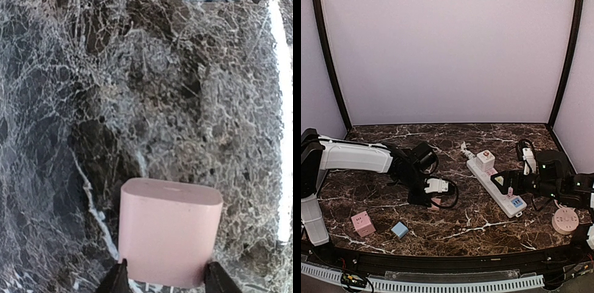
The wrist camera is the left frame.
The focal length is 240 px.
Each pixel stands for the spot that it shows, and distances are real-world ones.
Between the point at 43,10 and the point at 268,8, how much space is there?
0.12 meters

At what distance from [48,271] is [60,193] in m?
0.06

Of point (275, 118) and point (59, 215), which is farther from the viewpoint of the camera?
point (59, 215)

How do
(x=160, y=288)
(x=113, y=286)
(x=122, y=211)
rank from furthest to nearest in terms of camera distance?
(x=160, y=288) > (x=122, y=211) > (x=113, y=286)

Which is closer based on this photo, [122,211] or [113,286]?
[113,286]

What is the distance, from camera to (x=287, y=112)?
10.0cm

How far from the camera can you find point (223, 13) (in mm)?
99

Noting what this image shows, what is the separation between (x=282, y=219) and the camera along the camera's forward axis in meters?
0.11

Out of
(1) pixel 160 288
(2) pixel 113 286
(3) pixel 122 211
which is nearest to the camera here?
(2) pixel 113 286

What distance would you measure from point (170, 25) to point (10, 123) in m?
0.11

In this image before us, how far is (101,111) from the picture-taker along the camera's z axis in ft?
0.38

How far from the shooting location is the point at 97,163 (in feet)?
0.39

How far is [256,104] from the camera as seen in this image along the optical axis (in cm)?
10.2

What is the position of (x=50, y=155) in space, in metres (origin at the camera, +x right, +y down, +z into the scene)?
(-0.053, 0.005, 0.124)

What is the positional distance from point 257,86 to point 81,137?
0.297ft

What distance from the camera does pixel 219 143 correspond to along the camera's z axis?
108mm

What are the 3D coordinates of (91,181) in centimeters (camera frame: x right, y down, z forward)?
(-2.9, 1.8, 12.1)

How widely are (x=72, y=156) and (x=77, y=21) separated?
7.3cm

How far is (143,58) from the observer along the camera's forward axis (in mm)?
109

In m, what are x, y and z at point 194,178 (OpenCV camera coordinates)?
(0.023, 0.015, 0.112)

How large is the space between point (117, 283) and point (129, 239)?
21mm

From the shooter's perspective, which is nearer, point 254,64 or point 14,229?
point 254,64

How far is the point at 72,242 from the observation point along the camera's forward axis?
5.07 inches
